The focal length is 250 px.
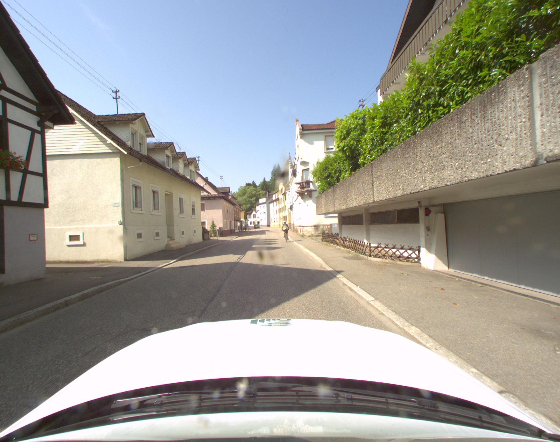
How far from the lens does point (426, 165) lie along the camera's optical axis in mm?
5609

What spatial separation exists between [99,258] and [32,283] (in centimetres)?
472

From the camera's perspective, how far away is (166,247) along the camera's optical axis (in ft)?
53.1

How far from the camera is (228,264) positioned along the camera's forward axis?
988 centimetres

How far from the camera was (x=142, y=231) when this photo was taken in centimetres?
1337

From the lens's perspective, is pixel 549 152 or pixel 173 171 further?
pixel 173 171

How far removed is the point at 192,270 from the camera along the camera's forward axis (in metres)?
9.03

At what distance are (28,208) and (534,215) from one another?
1329 cm

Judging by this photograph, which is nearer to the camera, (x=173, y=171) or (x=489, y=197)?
(x=489, y=197)

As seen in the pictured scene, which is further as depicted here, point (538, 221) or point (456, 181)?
point (538, 221)

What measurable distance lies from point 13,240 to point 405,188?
434 inches

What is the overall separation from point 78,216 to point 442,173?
47.8 feet

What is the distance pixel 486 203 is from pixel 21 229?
13.1 m

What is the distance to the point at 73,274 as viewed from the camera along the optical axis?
9121 millimetres

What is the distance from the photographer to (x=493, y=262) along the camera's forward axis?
6.58 meters

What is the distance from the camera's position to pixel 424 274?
23.6ft

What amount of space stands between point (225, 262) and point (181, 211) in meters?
11.4

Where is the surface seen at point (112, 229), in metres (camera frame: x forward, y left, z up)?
(11.69, 8.09, -0.42)

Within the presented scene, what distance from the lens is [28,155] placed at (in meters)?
7.55

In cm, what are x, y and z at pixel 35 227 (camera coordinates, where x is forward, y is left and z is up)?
(763, 784, -22)

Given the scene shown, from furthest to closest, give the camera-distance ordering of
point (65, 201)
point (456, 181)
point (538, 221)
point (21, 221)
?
point (65, 201) → point (21, 221) → point (538, 221) → point (456, 181)

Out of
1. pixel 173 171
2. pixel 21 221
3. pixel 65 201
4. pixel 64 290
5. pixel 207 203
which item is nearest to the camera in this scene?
pixel 64 290

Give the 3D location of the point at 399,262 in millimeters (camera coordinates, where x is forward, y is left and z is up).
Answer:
(8962, -4143, -1424)
